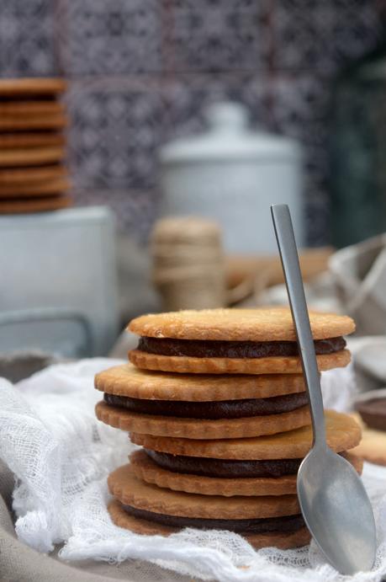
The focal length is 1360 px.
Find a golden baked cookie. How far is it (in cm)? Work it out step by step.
Location: (217, 482)
Opposite edges: (133, 472), (360, 473)
Apparent size = sqrt((360 - 133)**2 + (473 - 472)**2) = 227 px
Actual size ~ 7.7 cm
Depth = focal length * actual size / apparent size = 1360 * 7.7 / 227 = 46.1 cm
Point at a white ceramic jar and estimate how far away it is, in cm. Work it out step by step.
Location: (233, 178)
Opposite edges: (172, 141), (302, 226)
Apparent size = sqrt((302 - 172)**2 + (226 - 141)**2) = 155 px
Actual size ~ 13.7 cm
Depth = focal length * actual size / apparent size = 1360 * 13.7 / 155 = 120.2 cm
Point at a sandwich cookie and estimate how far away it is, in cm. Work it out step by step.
Location: (260, 445)
Opposite edges: (135, 444), (359, 435)
Apparent size = sqrt((359 - 135)**2 + (444 - 435)**2) = 224 px
Actual size ~ 7.6 cm
Depth = focal length * actual size / apparent size = 1360 * 7.6 / 224 = 46.1 cm
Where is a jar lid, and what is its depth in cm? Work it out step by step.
Location: (230, 139)
Opposite edges: (162, 147), (293, 141)
Apparent size = sqrt((293 - 162)**2 + (147 - 141)**2) = 131 px
Actual size ~ 11.6 cm
Depth = focal length * actual size / apparent size = 1360 * 11.6 / 131 = 120.4 cm
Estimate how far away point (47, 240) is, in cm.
79.9
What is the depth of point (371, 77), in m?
1.221
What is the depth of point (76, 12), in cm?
127.5
